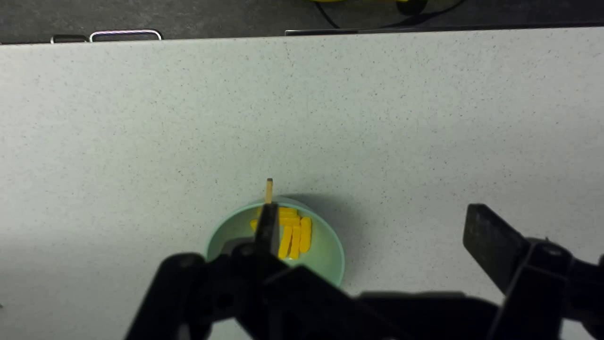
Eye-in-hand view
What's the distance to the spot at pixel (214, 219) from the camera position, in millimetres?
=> 484
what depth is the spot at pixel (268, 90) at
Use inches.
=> 16.4
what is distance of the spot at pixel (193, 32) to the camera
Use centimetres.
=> 116.6
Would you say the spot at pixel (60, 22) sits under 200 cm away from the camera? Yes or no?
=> yes
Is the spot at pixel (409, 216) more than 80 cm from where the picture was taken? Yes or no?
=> no
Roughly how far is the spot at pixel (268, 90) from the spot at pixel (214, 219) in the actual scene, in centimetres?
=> 19.6
